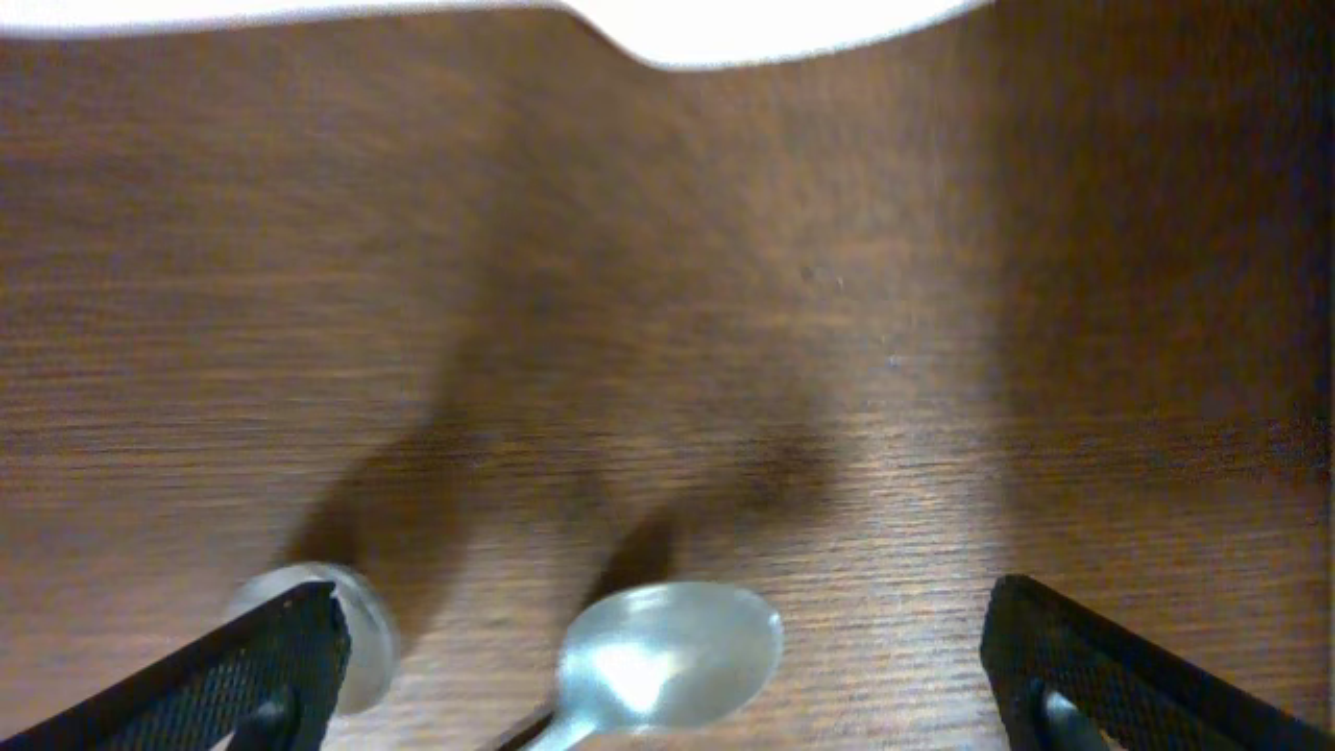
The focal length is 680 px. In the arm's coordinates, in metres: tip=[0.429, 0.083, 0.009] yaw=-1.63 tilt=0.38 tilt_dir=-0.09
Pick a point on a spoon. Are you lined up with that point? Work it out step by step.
Spoon: at (674, 647)
Going straight down, the gripper lands at: (663, 583)
Error right in the image ≈ 0.002 m
Error up in the image ≈ -0.010 m
Image right, in the arm's axes = (cos(yaw), sin(yaw)) = (cos(-1.63), sin(-1.63)) = (-0.059, -0.998)
Image up, in the arm's axes = (-sin(yaw), cos(yaw)) = (0.998, -0.059)
Move = error right · image right + error up · image up = 0.002 · (-0.059, -0.998) + (-0.010) · (0.998, -0.059) = (-0.010, -0.001) m
New position = tip + move = (0.429, 0.083) + (-0.010, -0.001) = (0.419, 0.082) m
Length of the move = √((-0.010)² + (-0.001)²) = 0.010 m
Lined up (within 0.02 m)? 0.010 < 0.02, so yes
